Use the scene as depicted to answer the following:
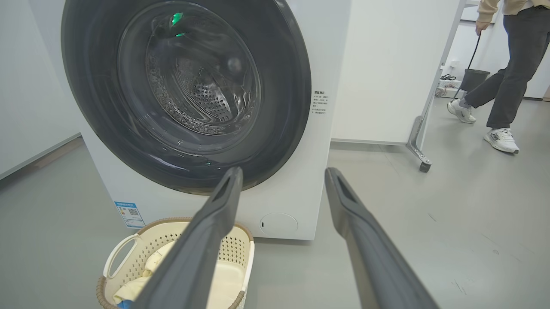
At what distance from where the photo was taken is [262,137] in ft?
1.449

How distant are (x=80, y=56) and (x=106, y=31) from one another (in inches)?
2.82

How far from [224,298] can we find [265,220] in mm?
220

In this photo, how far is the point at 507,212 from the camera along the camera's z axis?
2.667 ft

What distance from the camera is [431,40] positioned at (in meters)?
0.880

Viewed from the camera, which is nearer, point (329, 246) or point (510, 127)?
point (329, 246)

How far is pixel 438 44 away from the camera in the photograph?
2.903 ft

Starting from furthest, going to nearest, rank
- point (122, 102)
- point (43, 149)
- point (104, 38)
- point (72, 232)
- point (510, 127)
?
point (510, 127) > point (43, 149) > point (72, 232) > point (122, 102) > point (104, 38)

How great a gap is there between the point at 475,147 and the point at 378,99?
0.860 metres

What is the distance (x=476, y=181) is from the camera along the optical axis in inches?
39.29

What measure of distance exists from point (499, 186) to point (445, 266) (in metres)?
0.688

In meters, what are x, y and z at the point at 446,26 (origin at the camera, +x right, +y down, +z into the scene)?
(0.720, -0.596, 0.844)

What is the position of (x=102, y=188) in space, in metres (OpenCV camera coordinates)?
(-0.734, 0.080, 0.895)

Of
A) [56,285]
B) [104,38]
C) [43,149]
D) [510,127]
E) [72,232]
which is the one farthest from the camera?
[510,127]

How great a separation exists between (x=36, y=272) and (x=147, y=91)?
0.620 m

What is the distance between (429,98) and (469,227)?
0.622m

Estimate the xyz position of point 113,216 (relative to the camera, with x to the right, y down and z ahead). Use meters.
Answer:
(-0.582, 0.169, 0.762)

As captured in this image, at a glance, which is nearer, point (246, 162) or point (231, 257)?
point (246, 162)

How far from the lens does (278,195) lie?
1.825 ft

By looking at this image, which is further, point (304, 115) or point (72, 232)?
point (72, 232)

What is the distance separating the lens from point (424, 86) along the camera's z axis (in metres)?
0.988

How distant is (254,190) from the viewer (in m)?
0.548

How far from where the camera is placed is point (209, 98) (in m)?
0.485
